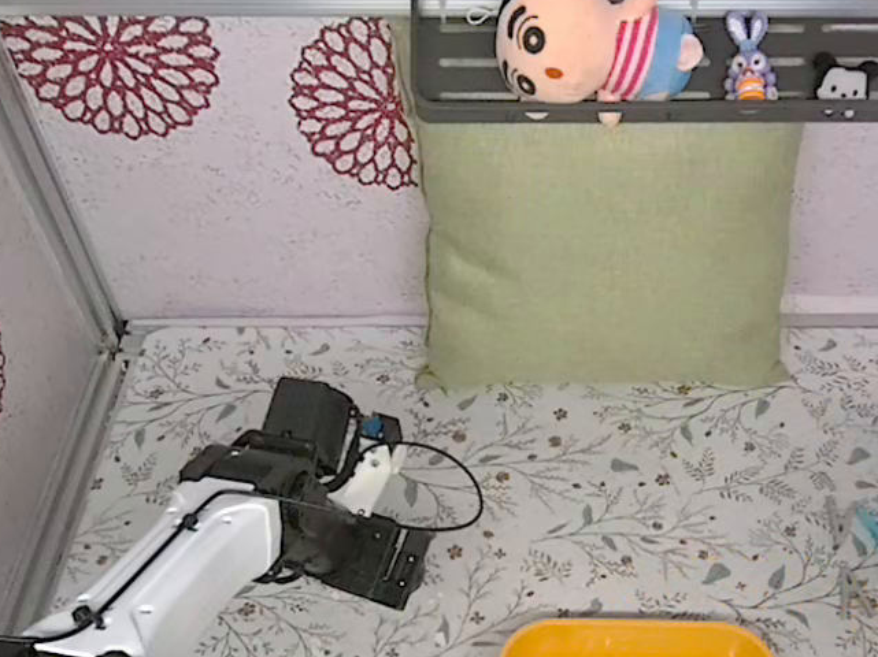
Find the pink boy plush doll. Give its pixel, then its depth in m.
(562, 39), 0.857 m
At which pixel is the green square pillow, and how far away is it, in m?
(559, 253), 1.025 m
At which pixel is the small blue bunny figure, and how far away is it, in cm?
(751, 78), 91.7 cm
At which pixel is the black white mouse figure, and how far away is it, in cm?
(833, 81), 93.6 cm
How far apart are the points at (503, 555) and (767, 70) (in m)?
0.530
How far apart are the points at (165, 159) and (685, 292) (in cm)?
58.3
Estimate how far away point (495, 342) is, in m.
1.109
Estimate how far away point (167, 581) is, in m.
0.545
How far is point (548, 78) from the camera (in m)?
0.878
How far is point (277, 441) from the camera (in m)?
0.731
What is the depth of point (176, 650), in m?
0.540
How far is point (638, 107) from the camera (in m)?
0.927
